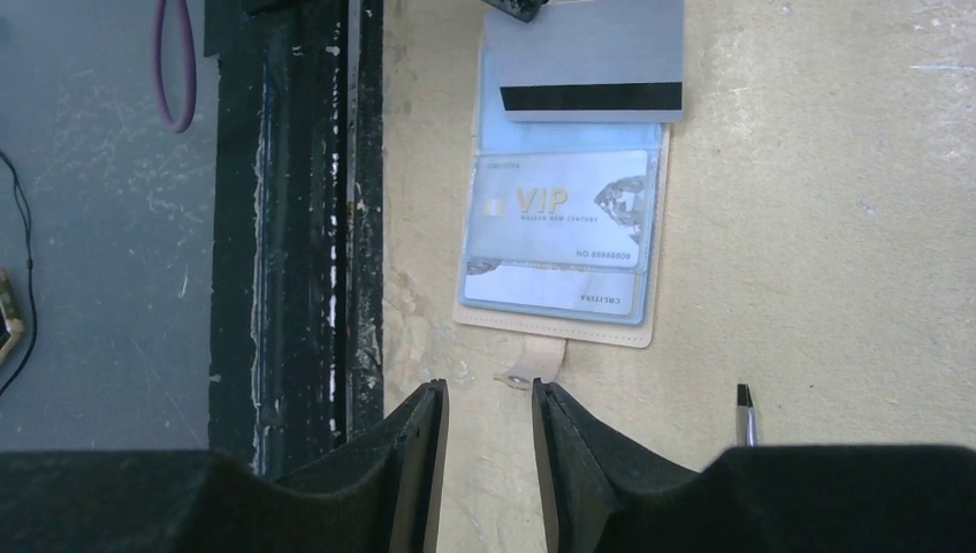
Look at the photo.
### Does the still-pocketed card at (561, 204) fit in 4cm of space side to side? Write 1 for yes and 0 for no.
0

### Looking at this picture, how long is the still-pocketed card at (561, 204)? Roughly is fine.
9cm

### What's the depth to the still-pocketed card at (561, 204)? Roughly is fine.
24cm

